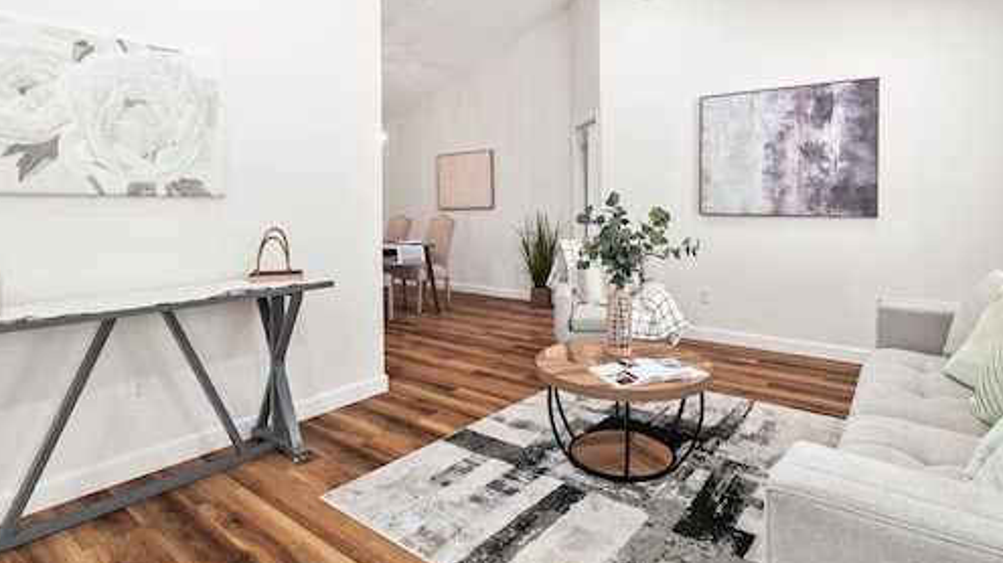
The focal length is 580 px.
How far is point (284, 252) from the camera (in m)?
2.77
